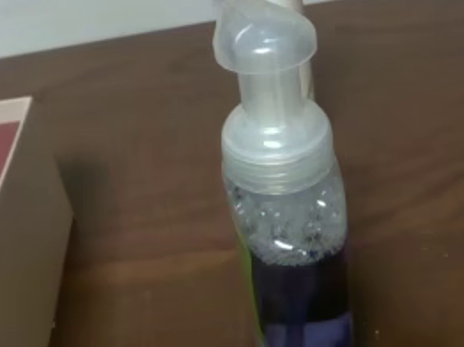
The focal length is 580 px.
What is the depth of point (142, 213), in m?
0.374
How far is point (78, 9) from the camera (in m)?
0.581
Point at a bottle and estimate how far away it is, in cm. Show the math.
Location: (278, 154)
Edges: (230, 204), (342, 184)
Apparent span = √((342 − 230)² + (204 − 184)²) = 114 px
Real span ≈ 4.1 cm
Distance = focal length × real span / apparent span = 580 × 4.1 / 114 = 20.9 cm
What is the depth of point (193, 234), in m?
0.350
